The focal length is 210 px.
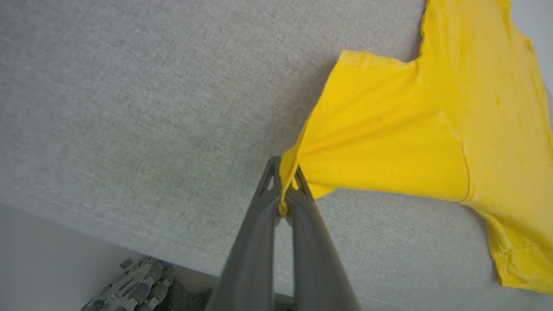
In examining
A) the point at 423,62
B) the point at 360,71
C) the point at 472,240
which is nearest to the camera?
the point at 360,71

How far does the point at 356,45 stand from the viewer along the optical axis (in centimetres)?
15.9

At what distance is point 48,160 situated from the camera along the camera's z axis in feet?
0.342

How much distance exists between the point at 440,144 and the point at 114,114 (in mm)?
224

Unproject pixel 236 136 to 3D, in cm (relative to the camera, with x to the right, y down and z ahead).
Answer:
(-2.4, -0.7, 13.0)

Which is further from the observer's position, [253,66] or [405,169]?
[405,169]

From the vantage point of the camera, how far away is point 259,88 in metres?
0.134

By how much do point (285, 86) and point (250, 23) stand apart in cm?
4.5

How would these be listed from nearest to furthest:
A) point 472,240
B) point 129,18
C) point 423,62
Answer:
point 129,18 → point 423,62 → point 472,240

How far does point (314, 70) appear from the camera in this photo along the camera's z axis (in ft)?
0.482

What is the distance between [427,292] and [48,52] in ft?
1.096

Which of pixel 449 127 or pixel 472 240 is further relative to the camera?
pixel 472 240

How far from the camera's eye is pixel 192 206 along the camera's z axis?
4.98 inches

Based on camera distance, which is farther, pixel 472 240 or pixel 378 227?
pixel 472 240

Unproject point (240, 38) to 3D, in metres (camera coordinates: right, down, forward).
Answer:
(-0.022, -0.068, 0.131)

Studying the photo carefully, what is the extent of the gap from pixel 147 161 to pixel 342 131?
0.124m

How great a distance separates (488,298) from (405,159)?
236mm

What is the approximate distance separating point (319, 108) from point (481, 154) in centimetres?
16.1

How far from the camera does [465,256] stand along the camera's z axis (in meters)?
0.204

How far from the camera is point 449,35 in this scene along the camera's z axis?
18.4 centimetres

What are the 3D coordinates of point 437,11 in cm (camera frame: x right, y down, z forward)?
(14.7, -12.3, 18.3)

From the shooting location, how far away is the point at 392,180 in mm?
154

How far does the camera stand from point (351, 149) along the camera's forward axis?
0.145m
